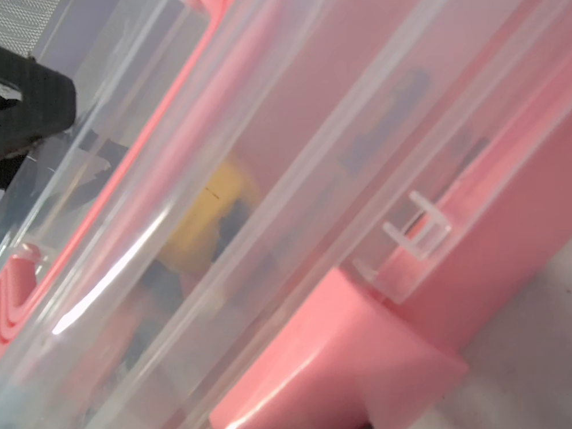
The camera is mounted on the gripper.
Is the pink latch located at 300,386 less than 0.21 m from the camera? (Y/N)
Y
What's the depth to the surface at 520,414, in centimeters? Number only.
12
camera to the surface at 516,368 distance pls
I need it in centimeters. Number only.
13
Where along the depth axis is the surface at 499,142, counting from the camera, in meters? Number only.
0.08
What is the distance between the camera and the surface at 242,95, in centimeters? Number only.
8
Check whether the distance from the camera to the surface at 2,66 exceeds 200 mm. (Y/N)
N
